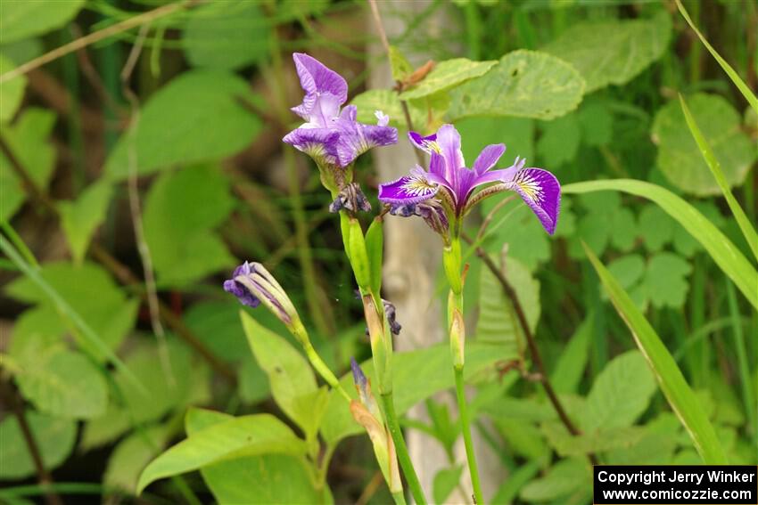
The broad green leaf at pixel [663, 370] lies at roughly 61 cm from the camera.
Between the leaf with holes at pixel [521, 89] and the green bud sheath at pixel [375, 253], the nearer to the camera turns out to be the green bud sheath.
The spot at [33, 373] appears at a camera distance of 92 cm.
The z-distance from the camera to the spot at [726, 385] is 86 cm.
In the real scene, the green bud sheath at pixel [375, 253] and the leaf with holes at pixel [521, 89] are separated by 17 cm, point to point.
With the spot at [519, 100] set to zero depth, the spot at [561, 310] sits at 27 cm.
